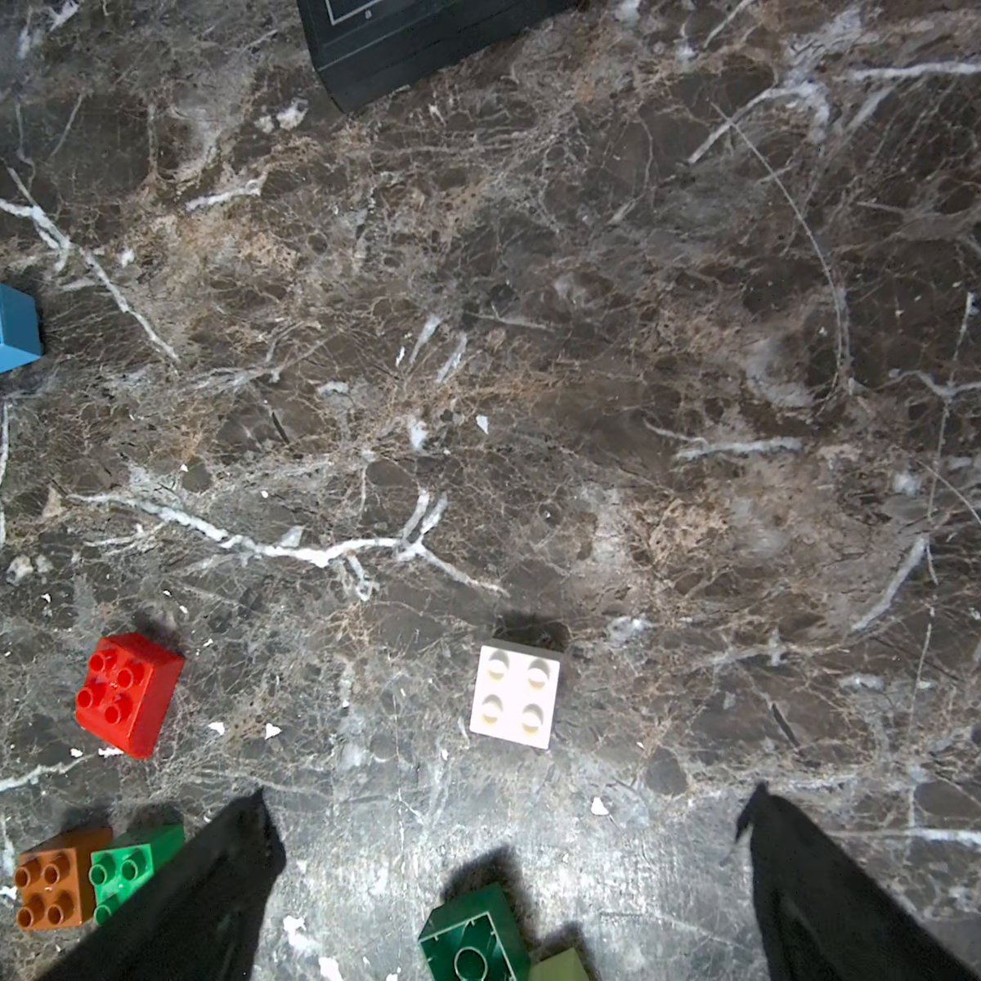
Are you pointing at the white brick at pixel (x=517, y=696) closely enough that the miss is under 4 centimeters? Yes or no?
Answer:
no
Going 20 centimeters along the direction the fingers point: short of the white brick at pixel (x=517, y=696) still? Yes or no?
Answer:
no
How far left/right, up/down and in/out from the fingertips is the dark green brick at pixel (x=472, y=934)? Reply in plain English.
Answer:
Go 1.3 centimeters left, 14.9 centimeters down and 6.0 centimeters forward.
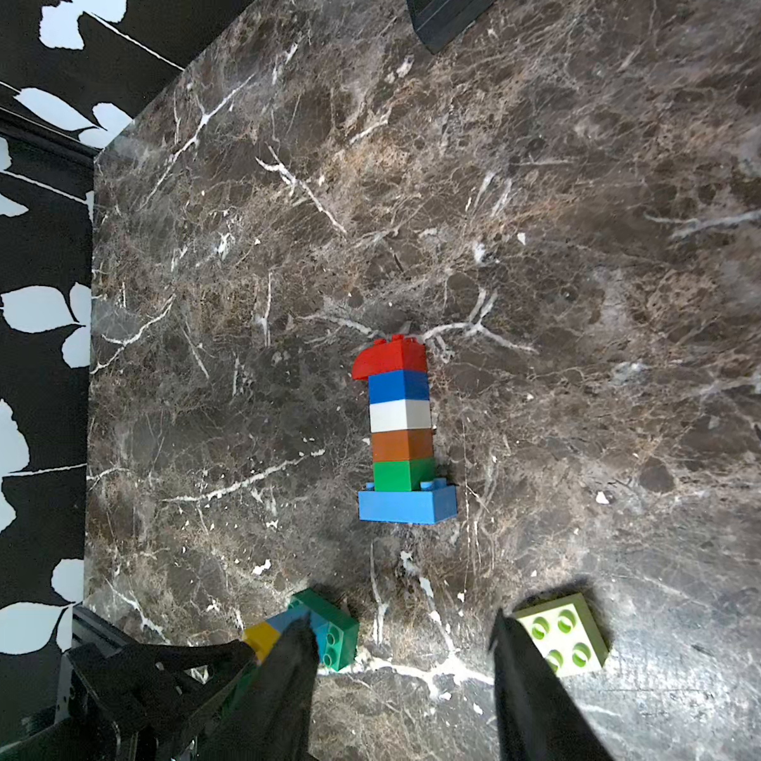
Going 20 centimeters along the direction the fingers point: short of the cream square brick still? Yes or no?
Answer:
no
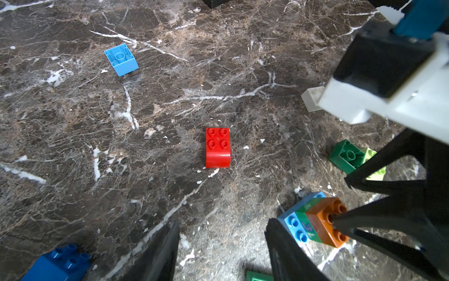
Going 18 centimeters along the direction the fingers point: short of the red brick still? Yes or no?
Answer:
no
